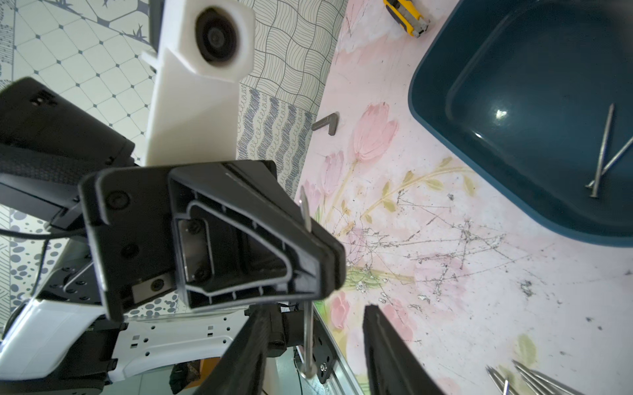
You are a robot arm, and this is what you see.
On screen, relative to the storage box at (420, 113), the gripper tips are lower.
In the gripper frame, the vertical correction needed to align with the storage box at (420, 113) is 5 cm up.
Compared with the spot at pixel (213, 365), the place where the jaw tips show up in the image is higher.
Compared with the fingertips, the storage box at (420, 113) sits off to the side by 13 cm to the right.
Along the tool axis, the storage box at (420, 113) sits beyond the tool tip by 22 cm.
